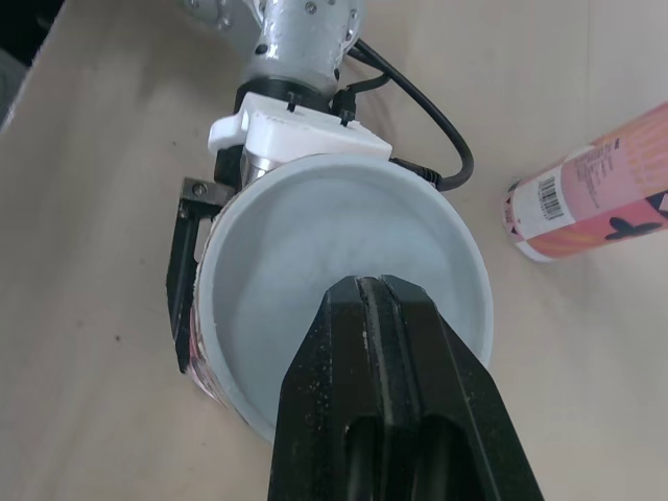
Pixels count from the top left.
What distance is the surface at column 228, row 119 from the camera at in millimetres? A rough figure will do. Digits only.
176
Which is more close to camera, the surface at column 432, row 359 or the surface at column 44, row 270?
surface at column 432, row 359
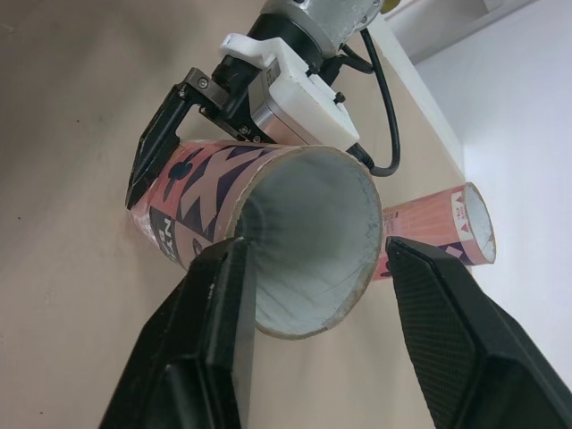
What distance is the surface at column 134, row 350 from the camera at in millimetres? A rough figure will do. Digits only.
63
Which is more close to camera, the surface at column 307, row 86 or the surface at column 132, row 240?
surface at column 307, row 86
